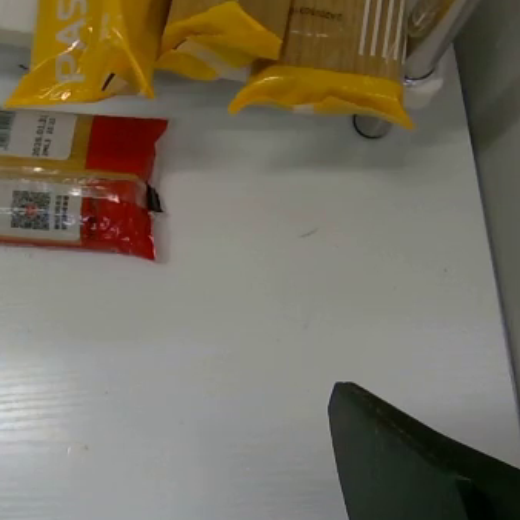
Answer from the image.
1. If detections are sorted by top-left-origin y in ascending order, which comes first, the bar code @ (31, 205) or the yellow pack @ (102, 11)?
the yellow pack
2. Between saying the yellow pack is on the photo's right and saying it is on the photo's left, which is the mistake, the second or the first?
the first
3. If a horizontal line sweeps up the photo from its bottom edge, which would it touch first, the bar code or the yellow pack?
the bar code
